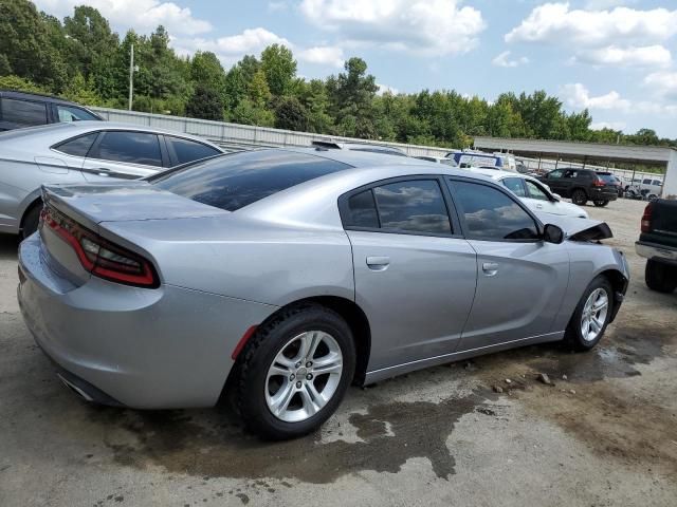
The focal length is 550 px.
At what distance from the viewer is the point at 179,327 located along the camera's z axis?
2357 millimetres

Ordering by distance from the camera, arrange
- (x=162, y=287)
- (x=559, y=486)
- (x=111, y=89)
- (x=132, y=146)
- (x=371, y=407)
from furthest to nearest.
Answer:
(x=111, y=89) → (x=132, y=146) → (x=371, y=407) → (x=559, y=486) → (x=162, y=287)

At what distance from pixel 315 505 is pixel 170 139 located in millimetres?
4950

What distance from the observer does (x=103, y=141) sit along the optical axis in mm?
5738

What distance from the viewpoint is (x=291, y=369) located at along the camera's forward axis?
2773 mm

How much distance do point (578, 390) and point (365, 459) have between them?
205 centimetres

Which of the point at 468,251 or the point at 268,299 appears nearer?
the point at 268,299

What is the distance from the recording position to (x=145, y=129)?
6.16 m

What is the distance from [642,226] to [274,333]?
6.82 m

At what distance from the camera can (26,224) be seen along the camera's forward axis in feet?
17.3

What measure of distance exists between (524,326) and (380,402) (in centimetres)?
134

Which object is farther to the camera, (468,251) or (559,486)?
(468,251)

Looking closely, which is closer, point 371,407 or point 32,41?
point 371,407

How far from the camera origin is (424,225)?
3365 mm

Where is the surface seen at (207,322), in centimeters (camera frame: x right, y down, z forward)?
(-58, 31, 241)

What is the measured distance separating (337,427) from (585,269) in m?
2.61

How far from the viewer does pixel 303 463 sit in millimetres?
2695

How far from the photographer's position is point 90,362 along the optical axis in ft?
7.75

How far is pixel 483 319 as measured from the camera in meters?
3.69

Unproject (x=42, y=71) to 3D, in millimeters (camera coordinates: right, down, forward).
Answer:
(-35144, -21690, 64875)

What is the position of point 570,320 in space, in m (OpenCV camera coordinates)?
(1.94, 0.56, 4.56)

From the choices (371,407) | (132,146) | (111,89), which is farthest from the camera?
(111,89)

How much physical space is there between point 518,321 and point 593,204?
2424 centimetres
